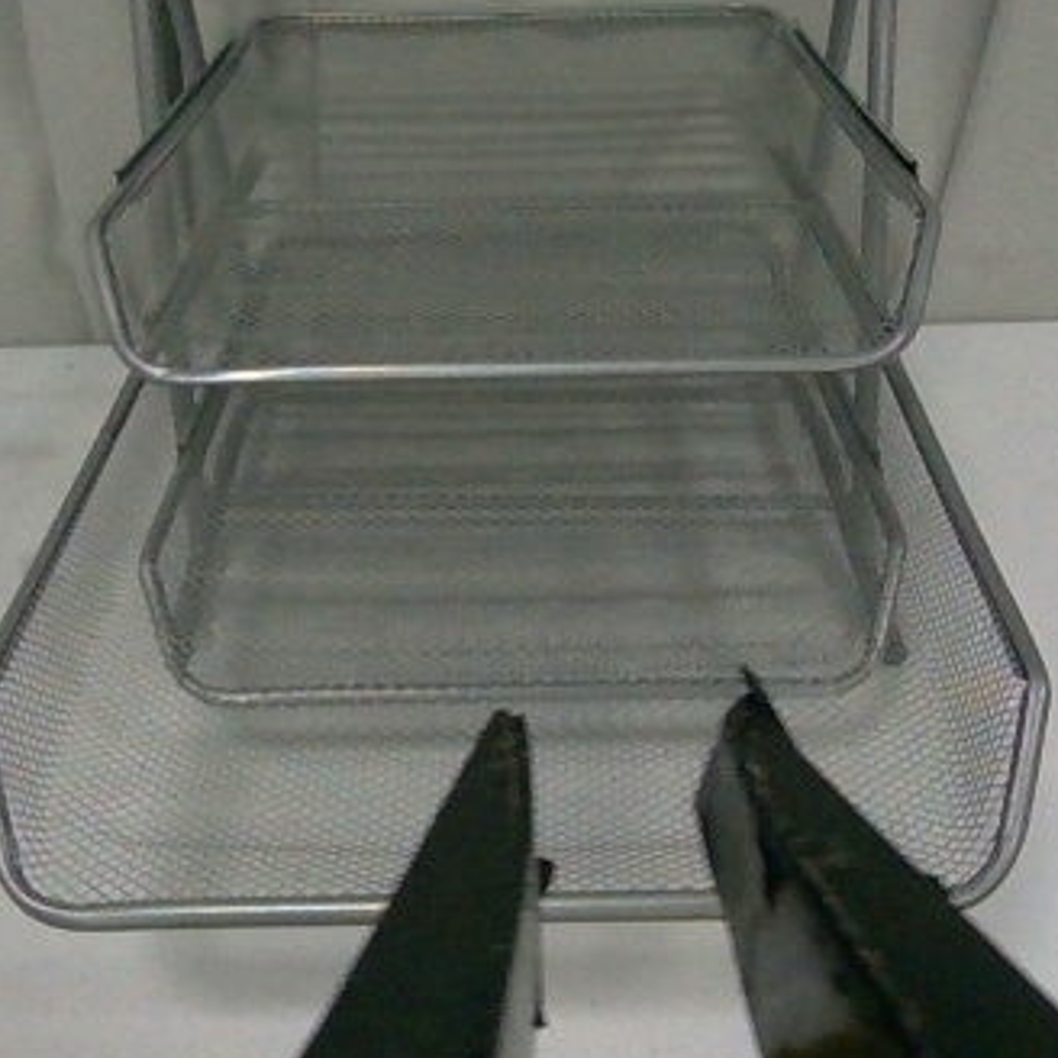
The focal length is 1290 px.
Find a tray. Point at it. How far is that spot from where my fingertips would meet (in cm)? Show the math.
Where the fingertips would meet: at (563, 733), depth ≈ 10.0 cm
Tray: at (566, 188), depth ≈ 69.4 cm
Forward = object depth - fingertip depth = 69.4 - 10.0 = 59.4 cm
Right of the fingertips ≈ 4.8 cm
Down from the fingertips ≈ -16.1 cm
Distance = √(forward² + right² + down²) = √(59.4² + 4.8² + (-16.1)²) = 61.7 cm
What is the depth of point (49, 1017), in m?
0.374
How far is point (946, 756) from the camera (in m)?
0.314
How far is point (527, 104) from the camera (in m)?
0.668
